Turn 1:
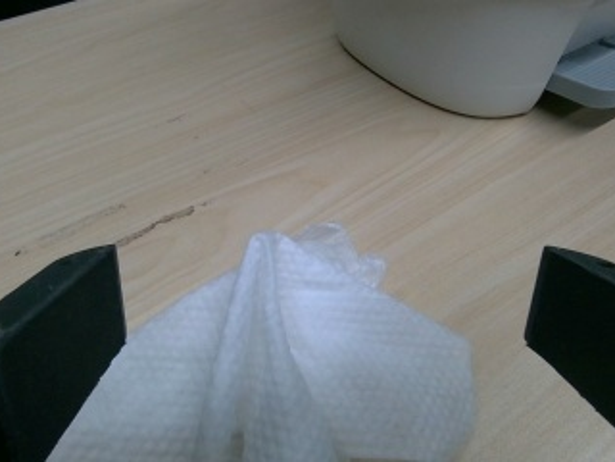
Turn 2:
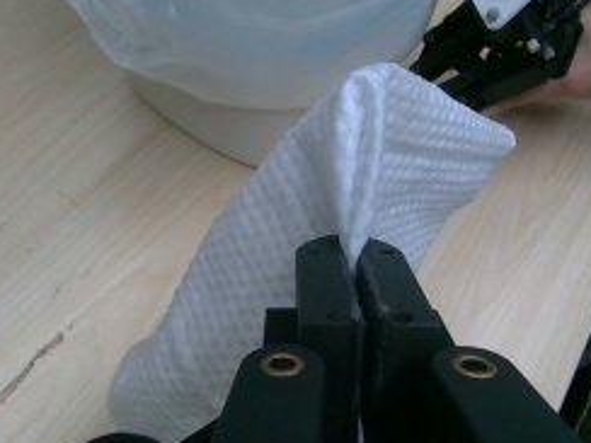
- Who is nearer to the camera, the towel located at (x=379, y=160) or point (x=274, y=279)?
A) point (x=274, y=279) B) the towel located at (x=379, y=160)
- B
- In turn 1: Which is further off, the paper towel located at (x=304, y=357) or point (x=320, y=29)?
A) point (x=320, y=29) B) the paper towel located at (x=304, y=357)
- A
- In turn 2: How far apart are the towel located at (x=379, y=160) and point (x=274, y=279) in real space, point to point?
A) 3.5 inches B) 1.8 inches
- B
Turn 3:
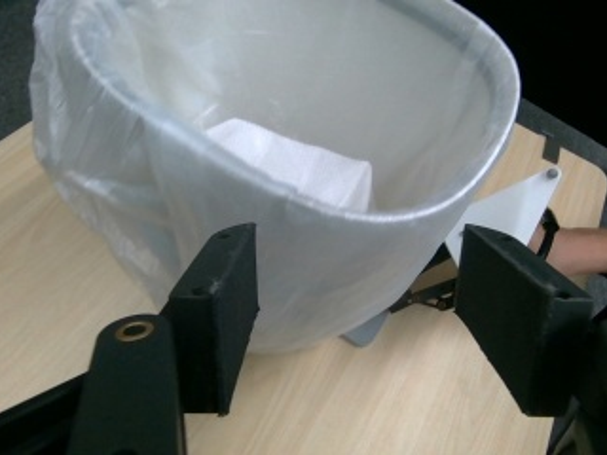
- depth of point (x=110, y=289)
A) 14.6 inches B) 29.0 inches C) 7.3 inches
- A
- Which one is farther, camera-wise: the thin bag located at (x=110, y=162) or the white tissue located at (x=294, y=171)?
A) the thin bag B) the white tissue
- B
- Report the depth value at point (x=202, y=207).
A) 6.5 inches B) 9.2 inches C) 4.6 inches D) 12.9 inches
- A
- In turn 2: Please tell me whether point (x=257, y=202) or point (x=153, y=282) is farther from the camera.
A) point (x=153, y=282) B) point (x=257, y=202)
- A
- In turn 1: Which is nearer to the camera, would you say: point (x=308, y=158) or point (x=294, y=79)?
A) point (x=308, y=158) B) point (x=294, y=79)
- A
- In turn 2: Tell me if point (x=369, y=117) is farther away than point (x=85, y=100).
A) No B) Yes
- A
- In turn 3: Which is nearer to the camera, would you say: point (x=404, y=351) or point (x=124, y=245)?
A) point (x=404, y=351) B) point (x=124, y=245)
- B
